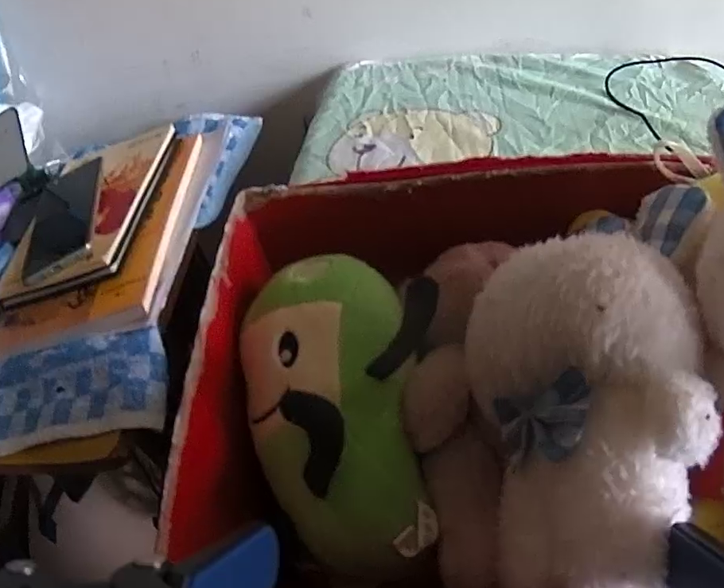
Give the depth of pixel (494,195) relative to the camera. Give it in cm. Roughly 25.8 centimeters.
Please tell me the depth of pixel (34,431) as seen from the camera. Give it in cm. Somewhere near 39.4 centimeters.
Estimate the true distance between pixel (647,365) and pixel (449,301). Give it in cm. My estimate is 9.4 centimeters.
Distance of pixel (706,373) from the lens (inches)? It's about 5.9 inches away.
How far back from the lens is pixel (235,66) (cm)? It's 67.7 centimeters away.
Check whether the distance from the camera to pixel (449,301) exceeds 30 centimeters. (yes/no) no
